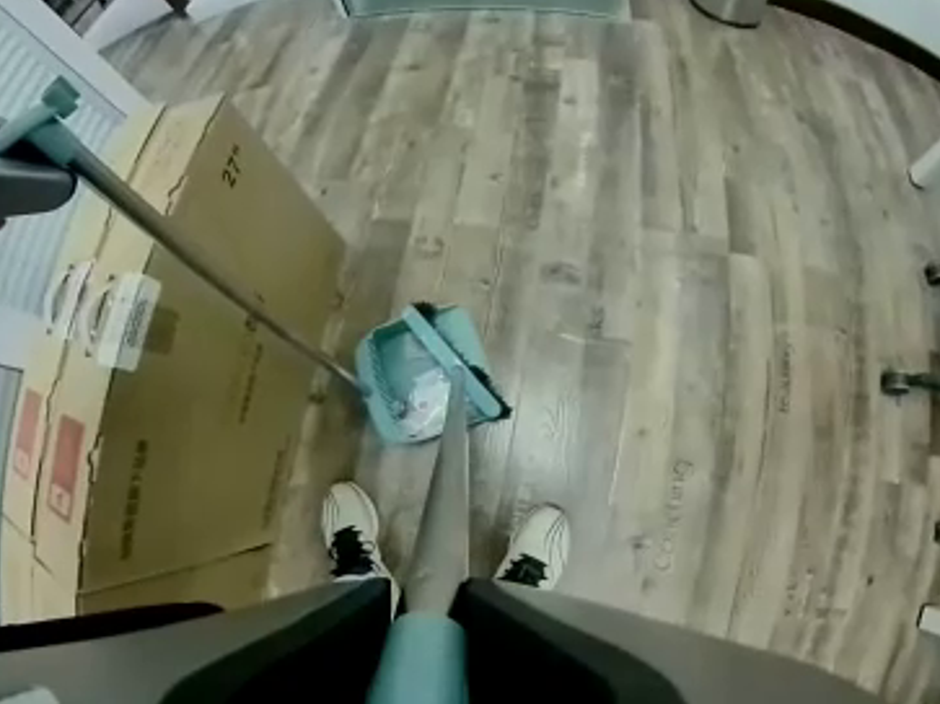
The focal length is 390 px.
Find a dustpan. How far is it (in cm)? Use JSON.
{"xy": [407, 361], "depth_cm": 75.9}
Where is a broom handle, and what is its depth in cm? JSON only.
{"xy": [120, 200], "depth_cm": 20.4}
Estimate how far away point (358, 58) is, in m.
0.97
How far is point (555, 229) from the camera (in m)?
0.76
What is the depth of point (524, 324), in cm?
73.9
